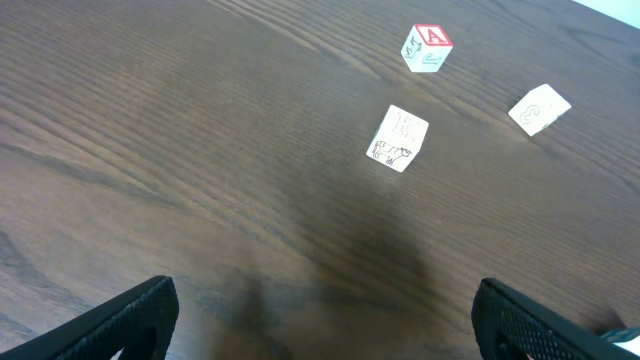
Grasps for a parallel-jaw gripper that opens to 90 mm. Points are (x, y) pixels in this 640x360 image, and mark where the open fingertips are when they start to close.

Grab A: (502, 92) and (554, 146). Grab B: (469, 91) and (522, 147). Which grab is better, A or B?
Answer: A

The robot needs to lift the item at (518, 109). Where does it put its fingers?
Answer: [[510, 92], [558, 140]]

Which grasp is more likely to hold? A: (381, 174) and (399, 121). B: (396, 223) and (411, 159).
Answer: A

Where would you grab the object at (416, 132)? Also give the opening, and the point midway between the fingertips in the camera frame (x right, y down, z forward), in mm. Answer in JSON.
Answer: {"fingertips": [[359, 131], [423, 162]], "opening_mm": 52, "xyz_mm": [51, -25, 242]}

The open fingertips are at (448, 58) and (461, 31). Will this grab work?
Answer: No

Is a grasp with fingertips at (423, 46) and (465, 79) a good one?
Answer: No

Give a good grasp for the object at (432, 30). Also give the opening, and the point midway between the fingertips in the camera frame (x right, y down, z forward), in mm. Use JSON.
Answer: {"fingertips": [[391, 54], [450, 61]], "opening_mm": 63, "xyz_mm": [94, -116, 306]}

